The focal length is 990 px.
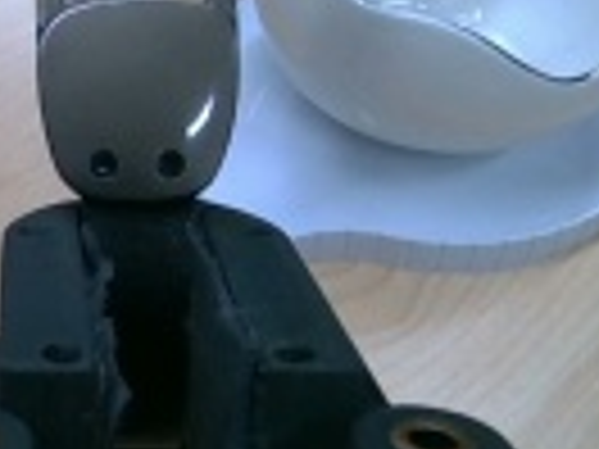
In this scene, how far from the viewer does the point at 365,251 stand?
1.155 ft

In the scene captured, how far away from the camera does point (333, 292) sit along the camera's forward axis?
346mm

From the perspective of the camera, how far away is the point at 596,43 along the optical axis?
36.6cm

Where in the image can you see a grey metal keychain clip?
[133,29]

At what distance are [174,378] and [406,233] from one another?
24.3 centimetres

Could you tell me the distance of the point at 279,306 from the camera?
0.302ft

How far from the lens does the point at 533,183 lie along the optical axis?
36.9 centimetres

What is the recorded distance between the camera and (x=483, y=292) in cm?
35.5

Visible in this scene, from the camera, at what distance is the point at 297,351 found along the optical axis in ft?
0.280

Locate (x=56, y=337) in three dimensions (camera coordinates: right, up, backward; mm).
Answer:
(-21, -10, -83)

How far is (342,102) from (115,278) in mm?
237

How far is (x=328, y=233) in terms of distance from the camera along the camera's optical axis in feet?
1.135

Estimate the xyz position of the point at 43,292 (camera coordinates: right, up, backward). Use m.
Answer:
(-0.024, -0.006, -0.090)
